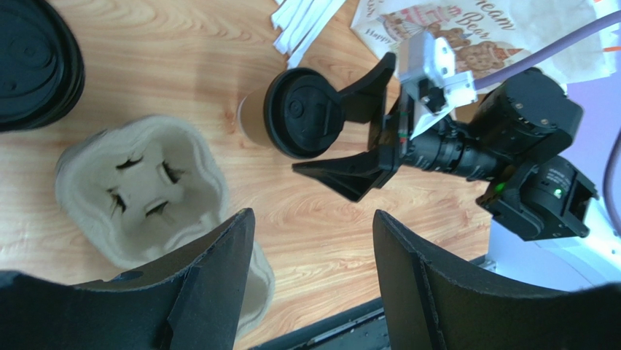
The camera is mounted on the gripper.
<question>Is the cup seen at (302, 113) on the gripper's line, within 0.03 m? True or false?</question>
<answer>false</answer>
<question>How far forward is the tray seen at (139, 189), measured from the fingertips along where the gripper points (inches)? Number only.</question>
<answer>3.0</answer>
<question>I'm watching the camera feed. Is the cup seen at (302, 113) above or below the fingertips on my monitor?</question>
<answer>above</answer>
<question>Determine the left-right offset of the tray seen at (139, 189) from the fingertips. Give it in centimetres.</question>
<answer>left by 14.7</answer>
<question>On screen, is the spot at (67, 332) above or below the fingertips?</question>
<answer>below</answer>
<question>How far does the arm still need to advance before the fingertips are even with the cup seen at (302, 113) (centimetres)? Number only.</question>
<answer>15.2</answer>
